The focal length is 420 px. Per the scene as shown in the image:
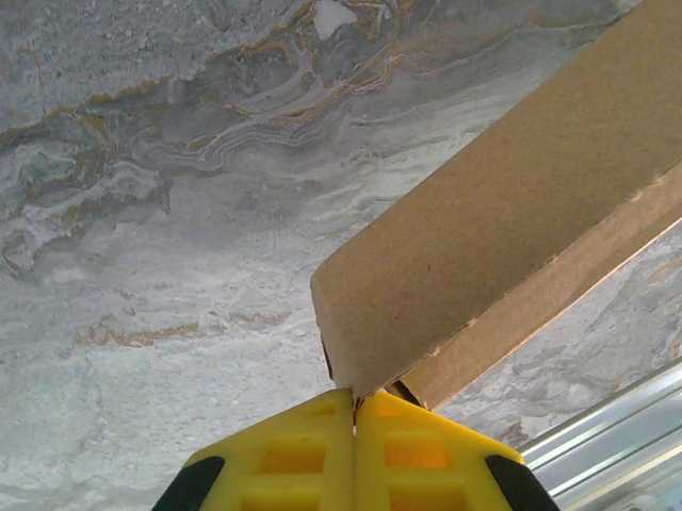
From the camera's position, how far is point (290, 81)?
0.722ft

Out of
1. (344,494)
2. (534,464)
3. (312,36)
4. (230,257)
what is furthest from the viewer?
(534,464)

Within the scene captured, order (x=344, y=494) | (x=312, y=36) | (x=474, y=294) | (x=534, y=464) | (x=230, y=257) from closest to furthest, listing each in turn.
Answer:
(x=344, y=494), (x=474, y=294), (x=312, y=36), (x=230, y=257), (x=534, y=464)

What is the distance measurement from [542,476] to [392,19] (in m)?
0.31

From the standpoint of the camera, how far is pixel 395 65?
222mm

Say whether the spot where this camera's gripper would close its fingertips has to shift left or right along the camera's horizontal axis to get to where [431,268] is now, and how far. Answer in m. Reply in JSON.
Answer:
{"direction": "right", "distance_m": 0.019}

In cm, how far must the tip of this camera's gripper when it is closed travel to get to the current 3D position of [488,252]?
4.8

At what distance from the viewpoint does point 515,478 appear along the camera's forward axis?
0.06 metres

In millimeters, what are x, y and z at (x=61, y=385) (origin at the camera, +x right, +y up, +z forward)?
(-171, -78, 248)

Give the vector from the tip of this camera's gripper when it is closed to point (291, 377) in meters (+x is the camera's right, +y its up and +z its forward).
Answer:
(-0.035, -0.040, 0.166)

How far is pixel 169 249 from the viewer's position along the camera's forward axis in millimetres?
235

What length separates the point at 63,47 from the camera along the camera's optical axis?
0.21m

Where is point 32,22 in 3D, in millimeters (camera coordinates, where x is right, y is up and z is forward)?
(-155, 115, 204)

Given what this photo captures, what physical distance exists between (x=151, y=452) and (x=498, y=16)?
0.33 meters

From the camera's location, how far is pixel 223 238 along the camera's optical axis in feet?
0.77

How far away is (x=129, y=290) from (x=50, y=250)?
4.7 centimetres

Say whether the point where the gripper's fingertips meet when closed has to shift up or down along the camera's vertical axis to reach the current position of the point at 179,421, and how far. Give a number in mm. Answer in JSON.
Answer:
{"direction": "down", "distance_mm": 68}

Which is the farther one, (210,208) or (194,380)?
(194,380)

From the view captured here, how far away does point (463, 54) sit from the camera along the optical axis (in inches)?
8.81

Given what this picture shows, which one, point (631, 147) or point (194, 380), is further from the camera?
point (194, 380)

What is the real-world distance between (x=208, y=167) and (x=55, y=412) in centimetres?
17.7

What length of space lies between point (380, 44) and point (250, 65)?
0.07 meters

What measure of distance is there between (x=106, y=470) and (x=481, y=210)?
11.25 inches

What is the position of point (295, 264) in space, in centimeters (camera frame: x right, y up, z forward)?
(-2.9, -0.5, 24.3)

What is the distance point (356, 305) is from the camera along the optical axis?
0.325 feet

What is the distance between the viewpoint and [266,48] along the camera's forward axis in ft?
0.71

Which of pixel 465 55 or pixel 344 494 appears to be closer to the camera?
pixel 344 494
